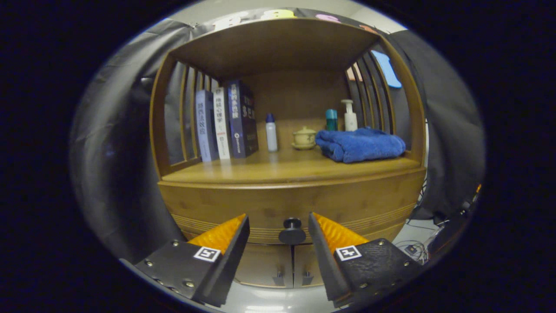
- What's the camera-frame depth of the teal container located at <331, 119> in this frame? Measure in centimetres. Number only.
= 43.4
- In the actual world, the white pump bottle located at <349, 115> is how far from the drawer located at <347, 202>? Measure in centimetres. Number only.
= 37.2
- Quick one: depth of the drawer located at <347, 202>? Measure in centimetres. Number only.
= 18.9
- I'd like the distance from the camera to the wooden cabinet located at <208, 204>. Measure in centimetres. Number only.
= 20.3
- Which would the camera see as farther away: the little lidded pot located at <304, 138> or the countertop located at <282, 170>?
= little lidded pot
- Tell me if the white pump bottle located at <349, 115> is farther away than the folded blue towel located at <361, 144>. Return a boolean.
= True
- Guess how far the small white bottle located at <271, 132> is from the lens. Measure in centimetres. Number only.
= 44.8
